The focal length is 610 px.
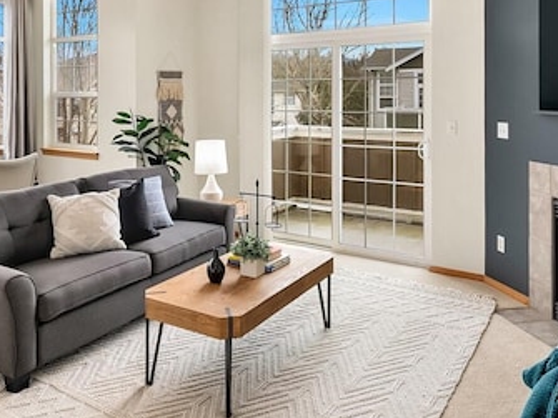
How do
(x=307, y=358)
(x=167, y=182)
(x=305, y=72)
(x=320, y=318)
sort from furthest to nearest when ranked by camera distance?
(x=305, y=72) → (x=167, y=182) → (x=320, y=318) → (x=307, y=358)

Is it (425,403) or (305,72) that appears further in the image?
(305,72)

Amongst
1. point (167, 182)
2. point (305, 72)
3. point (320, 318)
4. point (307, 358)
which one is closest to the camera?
point (307, 358)

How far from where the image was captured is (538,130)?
410 cm

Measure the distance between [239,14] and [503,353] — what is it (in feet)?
12.9

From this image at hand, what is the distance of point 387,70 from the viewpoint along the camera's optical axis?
5185 millimetres

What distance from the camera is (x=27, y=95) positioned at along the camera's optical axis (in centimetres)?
625

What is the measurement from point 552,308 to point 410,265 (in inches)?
54.4

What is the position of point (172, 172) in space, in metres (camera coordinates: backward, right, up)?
(-5.55, -0.99, 0.34)

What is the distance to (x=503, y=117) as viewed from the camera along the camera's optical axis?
4.45 meters

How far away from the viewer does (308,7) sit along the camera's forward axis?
5.53 m

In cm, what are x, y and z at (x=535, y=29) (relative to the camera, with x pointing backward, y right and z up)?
(-404, 167, 118)

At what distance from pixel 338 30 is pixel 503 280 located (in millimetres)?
2512

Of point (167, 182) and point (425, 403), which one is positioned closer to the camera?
point (425, 403)

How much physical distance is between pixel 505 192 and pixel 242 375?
2.54m

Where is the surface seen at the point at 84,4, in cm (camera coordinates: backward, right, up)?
(-599, -197, 207)

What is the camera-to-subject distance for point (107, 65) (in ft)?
18.6

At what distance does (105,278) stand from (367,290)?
199 cm

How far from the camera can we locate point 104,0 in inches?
221

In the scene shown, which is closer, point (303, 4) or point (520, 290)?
point (520, 290)

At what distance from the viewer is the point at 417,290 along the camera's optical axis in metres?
4.47

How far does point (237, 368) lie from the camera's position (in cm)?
312

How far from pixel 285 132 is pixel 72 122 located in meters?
2.26
